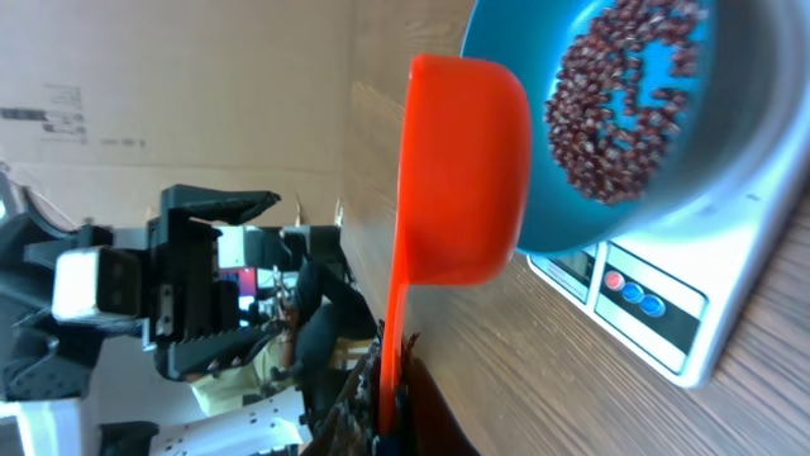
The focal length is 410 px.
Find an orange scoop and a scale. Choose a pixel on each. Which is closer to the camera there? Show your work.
Orange scoop: pixel (465, 157), depth ≈ 9.2 cm
Scale: pixel (660, 283), depth ≈ 23.2 cm
Compare the depths: 9.2 < 23.2
Answer: orange scoop
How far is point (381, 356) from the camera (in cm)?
8.5
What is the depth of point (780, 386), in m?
0.20
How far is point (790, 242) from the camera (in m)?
0.19
